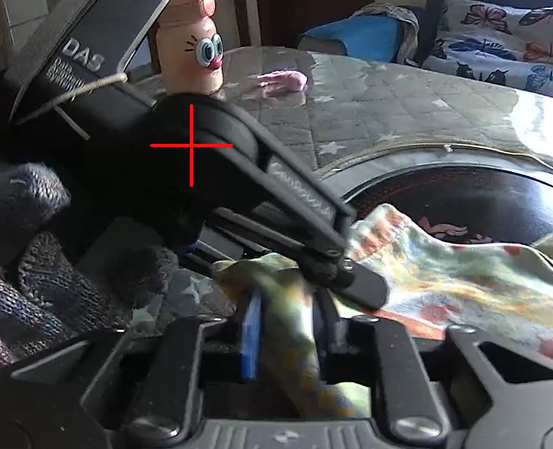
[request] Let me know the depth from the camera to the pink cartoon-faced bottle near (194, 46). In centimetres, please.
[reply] 53.6 centimeters
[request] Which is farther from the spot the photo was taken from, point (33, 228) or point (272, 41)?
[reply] point (272, 41)
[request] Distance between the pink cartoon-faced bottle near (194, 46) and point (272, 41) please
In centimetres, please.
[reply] 234.9 centimeters
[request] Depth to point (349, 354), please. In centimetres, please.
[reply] 9.5 centimeters
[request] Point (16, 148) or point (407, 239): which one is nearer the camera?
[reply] point (16, 148)
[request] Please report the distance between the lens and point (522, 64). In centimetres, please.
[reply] 137.3 centimeters
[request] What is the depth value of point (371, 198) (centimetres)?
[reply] 34.6 centimeters
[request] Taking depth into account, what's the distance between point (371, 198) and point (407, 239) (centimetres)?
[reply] 8.2 centimeters
